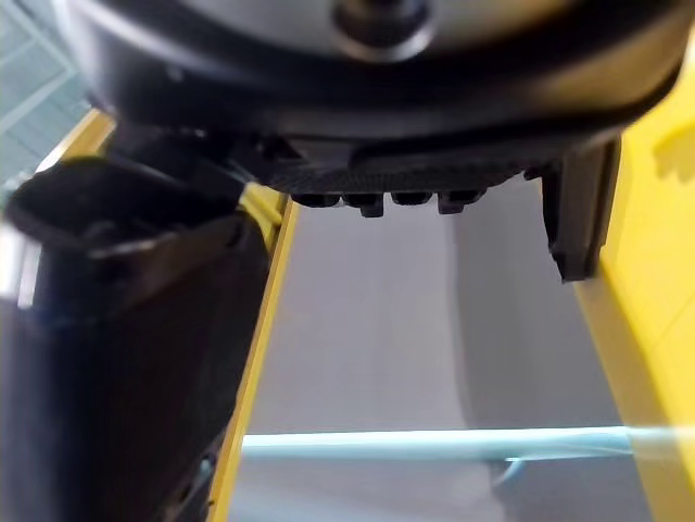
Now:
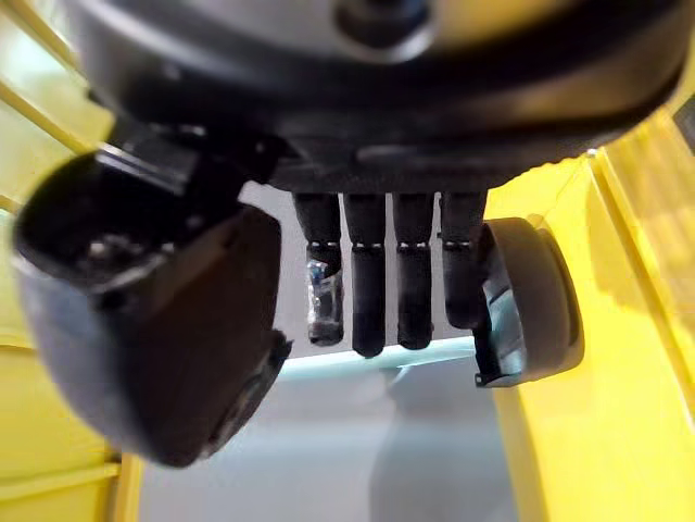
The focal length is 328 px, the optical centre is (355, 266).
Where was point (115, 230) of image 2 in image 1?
on the gripper
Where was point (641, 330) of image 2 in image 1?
out of view
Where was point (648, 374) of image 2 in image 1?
out of view
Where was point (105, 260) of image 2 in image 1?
on the gripper
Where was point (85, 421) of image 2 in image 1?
moved
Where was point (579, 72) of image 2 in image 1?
on the gripper
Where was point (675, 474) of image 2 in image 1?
out of view
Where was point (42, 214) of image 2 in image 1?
on the gripper
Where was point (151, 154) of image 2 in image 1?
on the gripper
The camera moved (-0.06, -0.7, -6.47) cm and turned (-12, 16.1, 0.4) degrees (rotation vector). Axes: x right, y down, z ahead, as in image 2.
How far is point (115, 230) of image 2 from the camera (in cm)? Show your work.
Same point in image 1: it moves with the camera, so can't triangulate
Estimated depth ≈ 4.7 cm
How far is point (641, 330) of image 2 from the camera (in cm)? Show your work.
Same point in image 1: out of view, so can't triangulate
Estimated depth ≈ 16.4 cm
